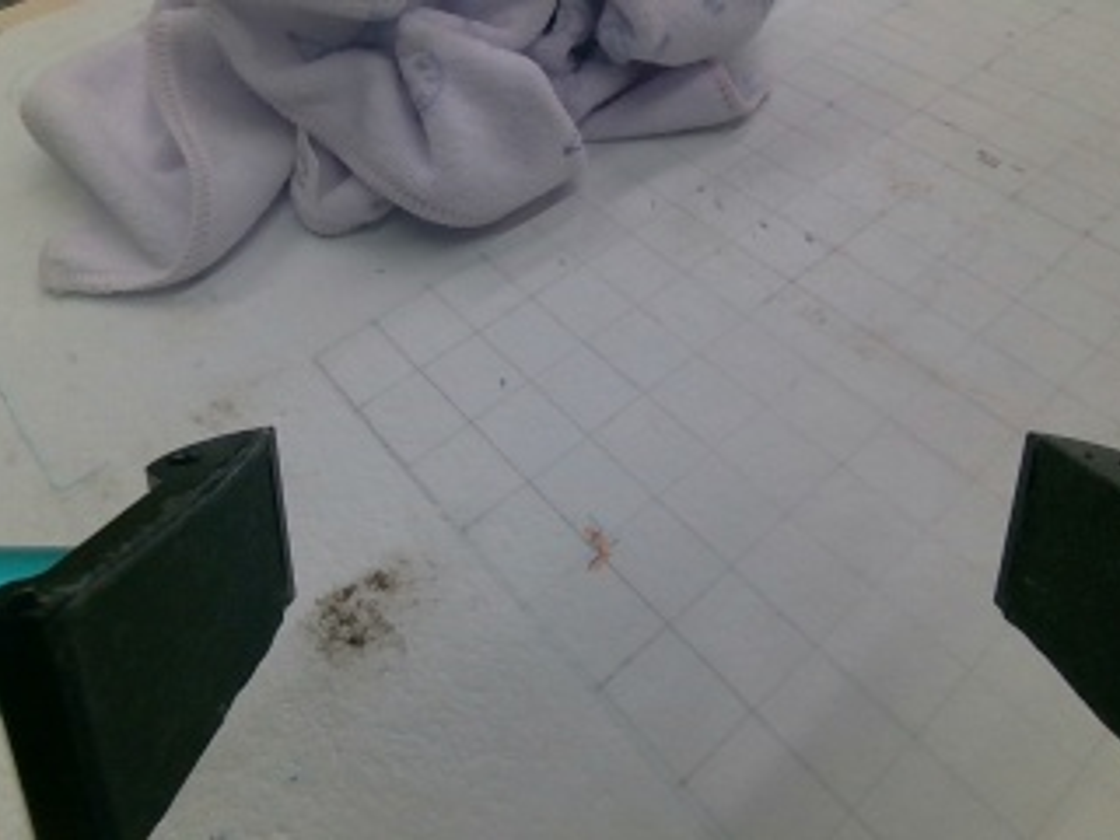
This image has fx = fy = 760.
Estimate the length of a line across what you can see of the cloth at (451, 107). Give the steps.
True span ~ 23.8 cm
Opposite edges: (56, 157), (754, 70)
Apparent span = sqrt((754 - 56)**2 + (157 - 70)**2) = 703 px
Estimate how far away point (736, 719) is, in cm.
15.0
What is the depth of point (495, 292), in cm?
22.2
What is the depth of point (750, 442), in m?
0.188
